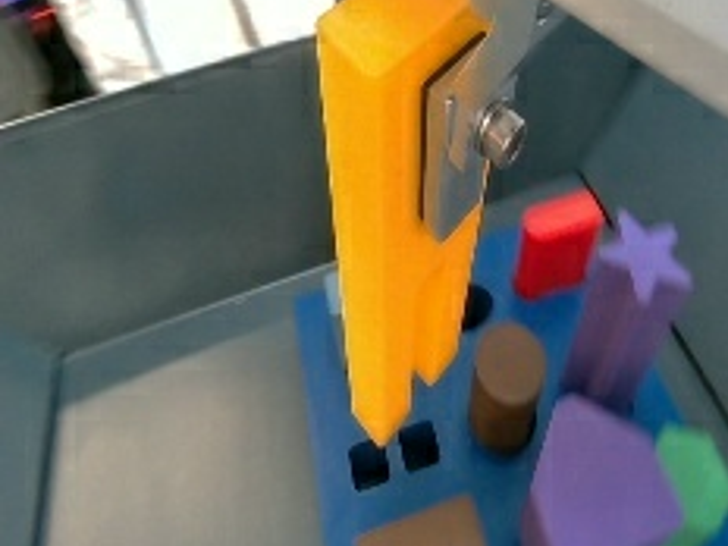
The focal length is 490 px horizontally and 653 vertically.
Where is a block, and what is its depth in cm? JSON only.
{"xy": [600, 503], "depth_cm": 18.9}
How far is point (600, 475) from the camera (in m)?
0.194
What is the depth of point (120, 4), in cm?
35.0
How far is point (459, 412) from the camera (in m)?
0.320
